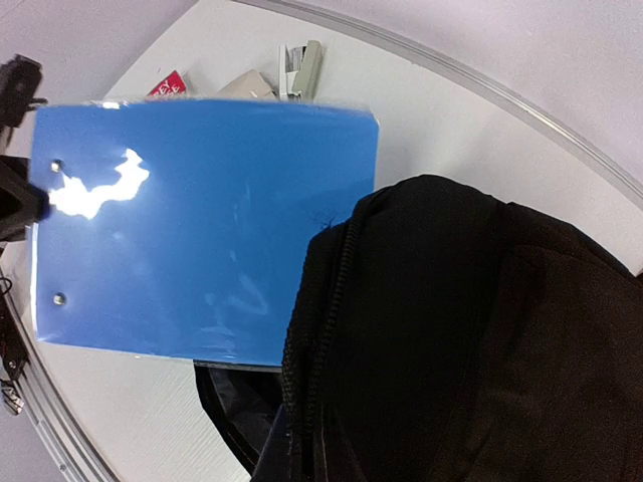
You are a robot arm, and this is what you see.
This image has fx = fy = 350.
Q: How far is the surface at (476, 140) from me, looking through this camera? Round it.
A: It's about 36 centimetres away.
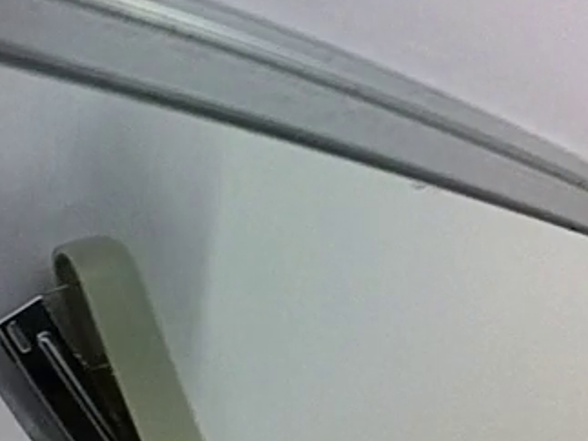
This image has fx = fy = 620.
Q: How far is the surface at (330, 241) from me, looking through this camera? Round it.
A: It's about 22 centimetres away.
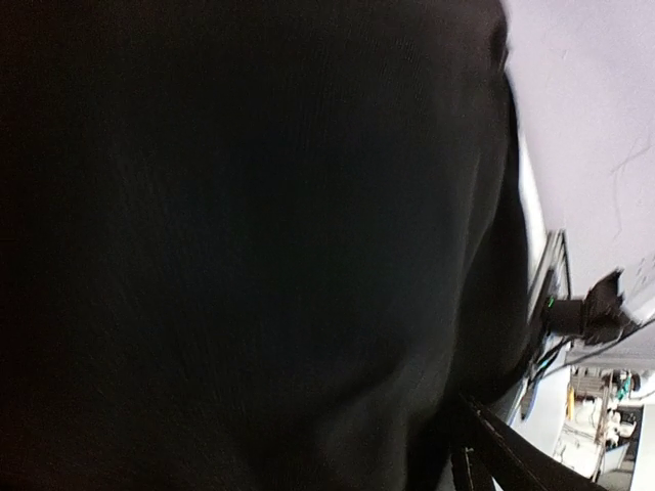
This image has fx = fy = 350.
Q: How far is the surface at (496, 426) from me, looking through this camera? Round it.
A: It's about 7 centimetres away.
